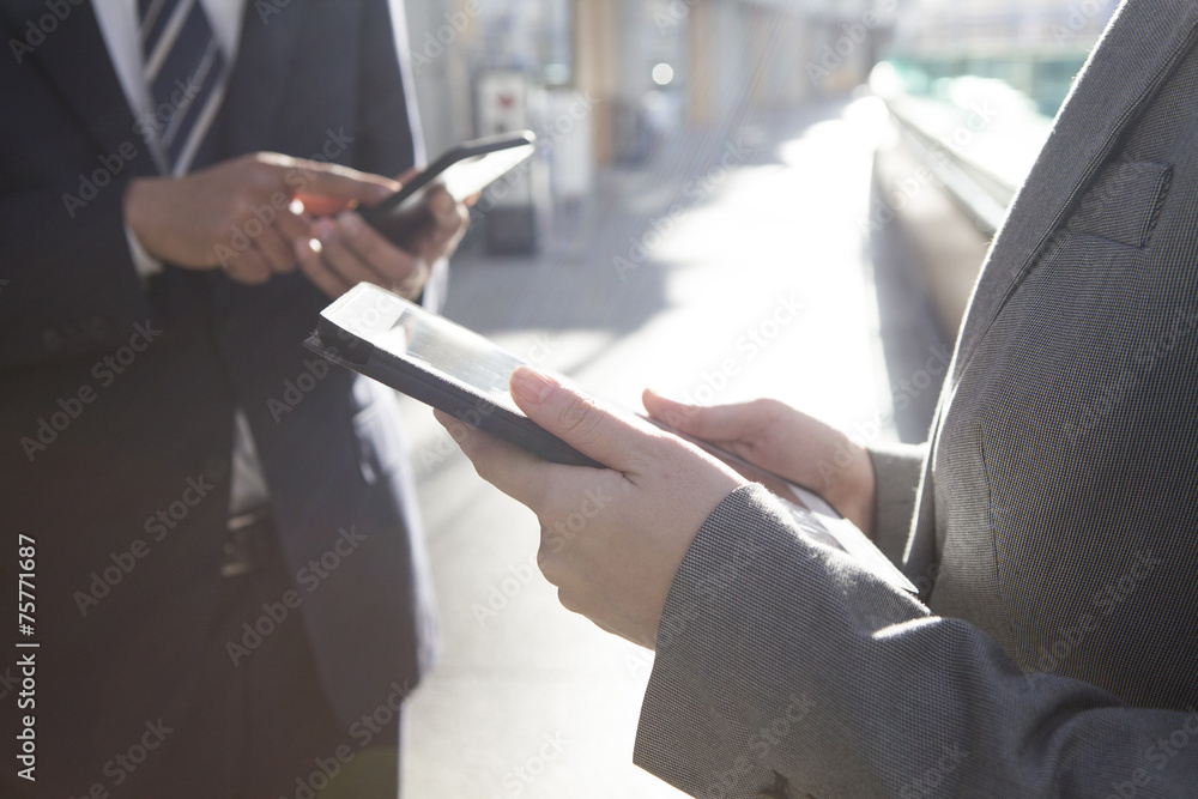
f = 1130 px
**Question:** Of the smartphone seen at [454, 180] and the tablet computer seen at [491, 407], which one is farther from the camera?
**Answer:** The smartphone sits farther back.

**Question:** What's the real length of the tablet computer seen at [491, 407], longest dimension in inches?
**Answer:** Best guess, 10.1 inches.

